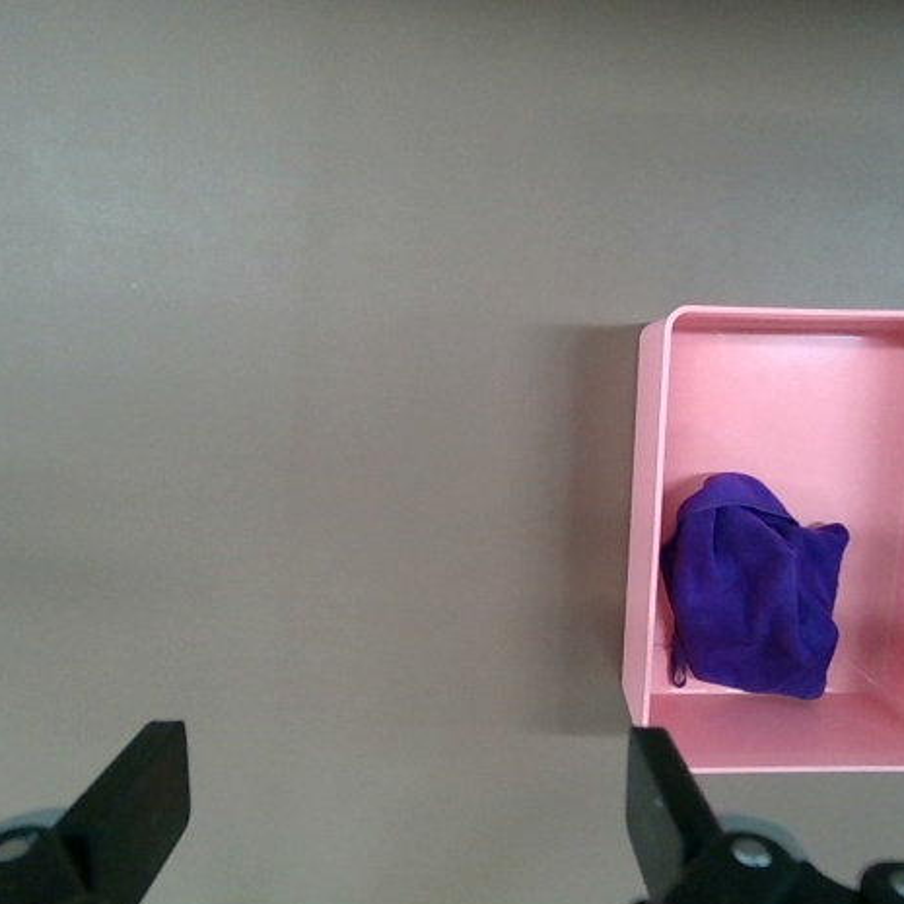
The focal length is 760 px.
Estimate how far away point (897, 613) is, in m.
0.614
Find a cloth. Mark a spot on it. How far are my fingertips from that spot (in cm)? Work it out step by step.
Where the fingertips would meet: at (416, 743), depth: about 16.4 cm
Cloth: at (757, 607), depth: about 57.1 cm
Ahead = object depth - fingertip depth = 57.1 - 16.4 = 40.7 cm
Right of the fingertips: about 23.3 cm
Down from the fingertips: about 4.5 cm
Distance = sqrt(ahead^2 + right^2 + down^2) = sqrt(40.7^2 + 23.3^2 + 4.5^2) = 47.1 cm
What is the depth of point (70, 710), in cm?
61.5
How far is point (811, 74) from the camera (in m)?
0.542
